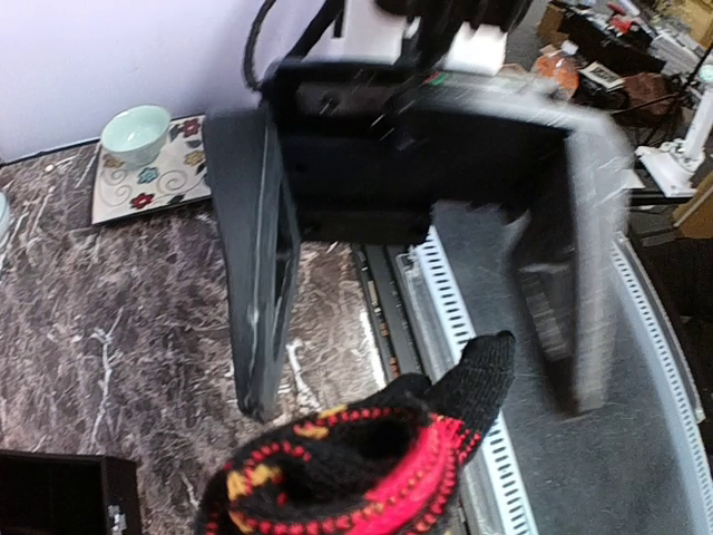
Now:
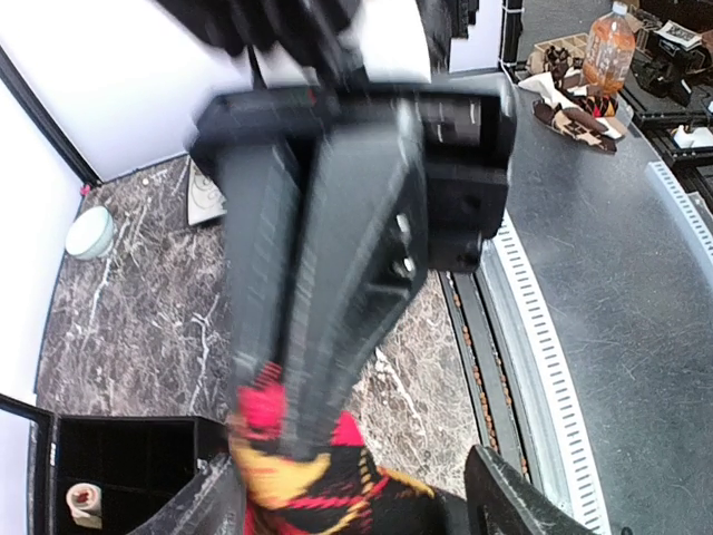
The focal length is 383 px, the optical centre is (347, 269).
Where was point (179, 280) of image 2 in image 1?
[79, 287]
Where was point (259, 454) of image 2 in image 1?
moved
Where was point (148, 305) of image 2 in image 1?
[43, 314]
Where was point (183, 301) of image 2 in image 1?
[82, 312]
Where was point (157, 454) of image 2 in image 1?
[60, 493]
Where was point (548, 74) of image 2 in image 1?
hidden
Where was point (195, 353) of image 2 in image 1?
[96, 375]
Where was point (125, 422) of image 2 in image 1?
[21, 458]
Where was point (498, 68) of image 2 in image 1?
hidden
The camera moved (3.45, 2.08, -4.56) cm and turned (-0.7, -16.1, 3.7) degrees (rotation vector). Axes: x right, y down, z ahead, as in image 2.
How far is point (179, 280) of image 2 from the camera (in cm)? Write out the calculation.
Same point in image 1: (79, 287)
Lens distortion: too large to triangulate
Depth ≈ 56.6 cm
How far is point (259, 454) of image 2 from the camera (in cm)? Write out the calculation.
Same point in image 1: it moved, so can't triangulate
Depth ≈ 8.0 cm
